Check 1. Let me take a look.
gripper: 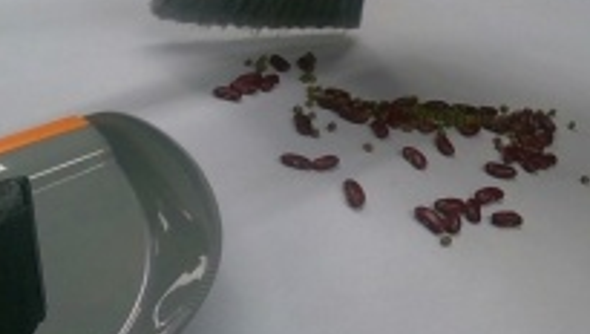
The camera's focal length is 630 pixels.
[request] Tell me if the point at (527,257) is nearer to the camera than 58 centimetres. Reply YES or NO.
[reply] YES
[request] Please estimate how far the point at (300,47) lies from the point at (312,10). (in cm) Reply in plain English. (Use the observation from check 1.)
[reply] Going straight from the point at (300,47) to the point at (312,10) covers 3.0 centimetres.
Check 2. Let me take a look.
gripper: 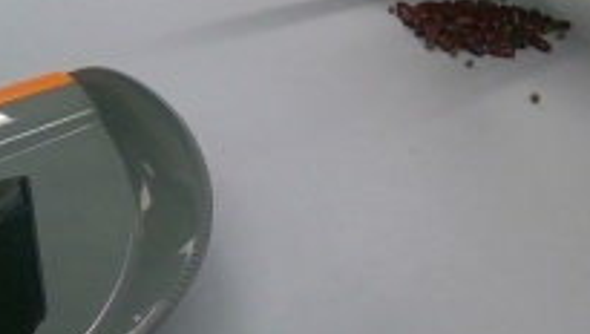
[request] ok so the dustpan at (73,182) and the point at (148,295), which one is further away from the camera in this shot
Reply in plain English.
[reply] Ranking the dustpan at (73,182) and the point at (148,295) by depth, the farther comes out as the dustpan at (73,182).
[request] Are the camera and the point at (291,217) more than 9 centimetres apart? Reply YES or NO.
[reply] YES
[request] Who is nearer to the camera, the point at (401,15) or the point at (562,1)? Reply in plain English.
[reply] The nearer to the camera, of the point at (401,15) and the point at (562,1), is the point at (401,15).
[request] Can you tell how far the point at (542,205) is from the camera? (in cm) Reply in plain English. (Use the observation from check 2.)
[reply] The estimated depth of the point at (542,205) from the camera is 25.9 centimetres.
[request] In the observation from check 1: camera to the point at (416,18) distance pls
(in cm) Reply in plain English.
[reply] The point at (416,18) lies at roughly 48.5 centimetres from the camera.
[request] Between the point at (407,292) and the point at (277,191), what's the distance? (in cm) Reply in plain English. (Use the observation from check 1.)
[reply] The Euclidean distance from the point at (407,292) to the point at (277,191) measures 7.4 centimetres.
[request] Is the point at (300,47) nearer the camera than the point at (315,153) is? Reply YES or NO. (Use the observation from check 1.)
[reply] NO
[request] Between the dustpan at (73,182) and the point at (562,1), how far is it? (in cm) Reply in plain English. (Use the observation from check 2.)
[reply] The actual distance between the point at (562,1) and the dustpan at (73,182) is close to 36.6 centimetres.
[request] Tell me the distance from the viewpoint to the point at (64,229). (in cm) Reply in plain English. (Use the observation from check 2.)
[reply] Judging by eye, the point at (64,229) is 20.4 centimetres from the camera.
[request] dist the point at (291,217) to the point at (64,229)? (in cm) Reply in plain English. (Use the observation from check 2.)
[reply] The distance separating the point at (291,217) and the point at (64,229) is roughly 7.9 centimetres.
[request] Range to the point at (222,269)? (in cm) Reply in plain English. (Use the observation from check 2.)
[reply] The distance between the lens and the point at (222,269) is 20.4 centimetres.
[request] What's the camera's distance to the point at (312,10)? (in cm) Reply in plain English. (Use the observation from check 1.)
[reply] The estimated depth of the point at (312,10) from the camera is 38.3 centimetres.
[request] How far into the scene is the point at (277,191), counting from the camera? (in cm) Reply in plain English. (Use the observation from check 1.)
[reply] The point at (277,191) sits 28.2 centimetres from the camera.
